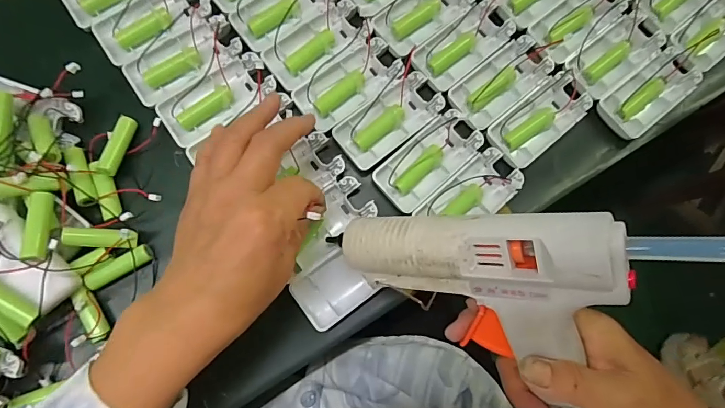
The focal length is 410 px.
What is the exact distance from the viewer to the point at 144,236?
13.06 inches

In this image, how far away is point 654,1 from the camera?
377 millimetres

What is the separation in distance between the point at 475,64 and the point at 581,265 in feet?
0.71

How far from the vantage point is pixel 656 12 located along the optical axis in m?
0.37

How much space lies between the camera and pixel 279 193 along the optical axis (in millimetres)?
256

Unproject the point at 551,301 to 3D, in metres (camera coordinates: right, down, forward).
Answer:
(0.105, 0.054, 0.231)

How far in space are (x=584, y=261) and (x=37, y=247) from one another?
0.35 metres

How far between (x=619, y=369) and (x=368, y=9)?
32.9cm

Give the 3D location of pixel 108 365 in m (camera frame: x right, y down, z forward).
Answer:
(-0.146, 0.093, 0.239)

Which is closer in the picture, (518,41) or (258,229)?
(258,229)

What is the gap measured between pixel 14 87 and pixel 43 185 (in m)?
0.09

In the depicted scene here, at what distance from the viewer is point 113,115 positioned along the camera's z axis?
1.107ft

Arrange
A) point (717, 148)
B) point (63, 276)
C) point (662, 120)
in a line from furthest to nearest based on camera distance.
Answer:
point (717, 148), point (662, 120), point (63, 276)

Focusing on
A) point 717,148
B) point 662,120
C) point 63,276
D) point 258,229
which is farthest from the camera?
point 717,148

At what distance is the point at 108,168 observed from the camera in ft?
1.06

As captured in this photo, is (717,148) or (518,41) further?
(717,148)

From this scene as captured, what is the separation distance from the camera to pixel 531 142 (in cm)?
35.3

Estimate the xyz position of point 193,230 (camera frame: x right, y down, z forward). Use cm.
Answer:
(-10.2, 1.6, 25.0)

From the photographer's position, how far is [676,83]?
0.36 metres

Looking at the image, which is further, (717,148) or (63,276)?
(717,148)

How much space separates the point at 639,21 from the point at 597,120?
0.330 feet

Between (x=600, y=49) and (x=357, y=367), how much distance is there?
0.36m

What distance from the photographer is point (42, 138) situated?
32.7 cm
